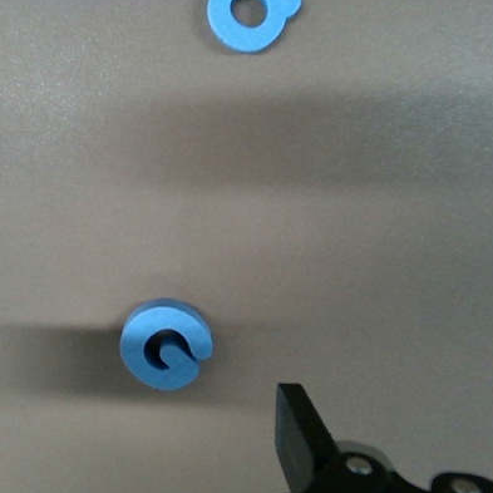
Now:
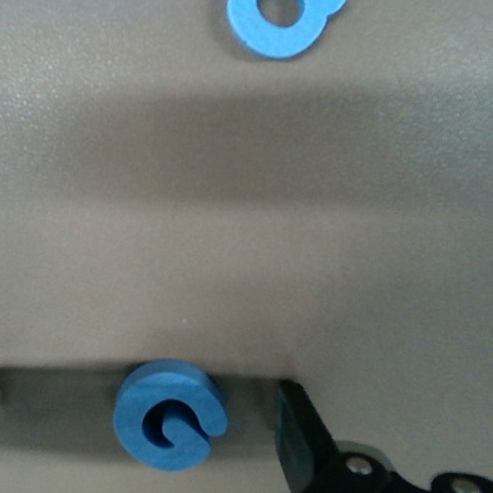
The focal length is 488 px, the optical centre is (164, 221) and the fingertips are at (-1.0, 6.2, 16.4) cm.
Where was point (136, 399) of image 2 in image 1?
[138, 329]
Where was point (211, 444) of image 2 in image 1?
[199, 366]
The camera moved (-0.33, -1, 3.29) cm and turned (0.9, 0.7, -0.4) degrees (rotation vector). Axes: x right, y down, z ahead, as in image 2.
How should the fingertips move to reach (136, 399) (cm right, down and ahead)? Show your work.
In image 1: (138, 329)
Lens distortion: small
Corrected for the turn = (138, 329) rotated by (-0.9, -0.7, 0.4) degrees = (131, 337)
Shift in y = 337 - 399 = -62 px
Pixels from centre = 337 - 221 = 116 px
Depth = (focal length * move down - pixels from centre * move ahead) / shift = (488 * (-1) - 116 * 3.29) / (-62) = (-488 - 381.64) / (-62) = -869.64 / (-62) = 14.0 cm
Right of the camera = (x - centre x) * depth / focal length = (136 - 164) * 14.0 / 488 = -0.8 cm
Down from the camera = (y - centre y) * depth / focal length = (399 - 221) * 14.0 / 488 = 5.1 cm
From the fingertips = (right, down, depth) - fingertips = (-0.8, 5.1, 14.0) - (-1.0, 6.2, 16.4) = (0.2, -1.1, -2.4) cm
Would the fingertips close on that exact spot? maybe
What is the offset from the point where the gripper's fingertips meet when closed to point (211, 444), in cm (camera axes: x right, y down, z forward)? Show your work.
In image 1: (199, 366)
Lens distortion: small
Corrected for the turn = (199, 366) rotated by (-0.9, -0.7, 0.4) degrees = (192, 374)
Shift in y = 374 - 444 = -70 px
Pixels from centre = 374 - 221 = 153 px
Depth = (focal length * move down - pixels from centre * move ahead) / shift = (488 * (-1) - 153 * 3.29) / (-70) = (-488 - 503.37) / (-70) = -991.37 / (-70) = 14.2 cm
Right of the camera = (x - centre x) * depth / focal length = (211 - 164) * 14.2 / 488 = 1.4 cm
Down from the camera = (y - centre y) * depth / focal length = (444 - 221) * 14.2 / 488 = 6.5 cm
From the fingertips = (right, down, depth) - fingertips = (1.4, 6.5, 14.2) - (-1.0, 6.2, 16.4) = (2.4, 0.3, -2.2) cm
Would the fingertips close on that exact spot? maybe
